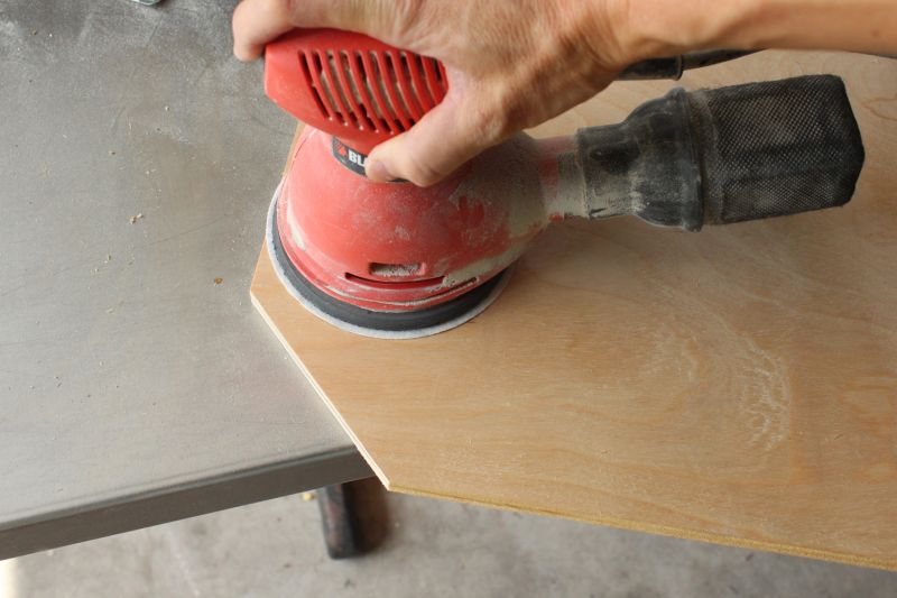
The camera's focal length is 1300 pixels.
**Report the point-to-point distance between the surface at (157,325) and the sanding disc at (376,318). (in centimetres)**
11.3

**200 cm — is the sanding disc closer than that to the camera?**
yes

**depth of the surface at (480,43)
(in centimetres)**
52.3

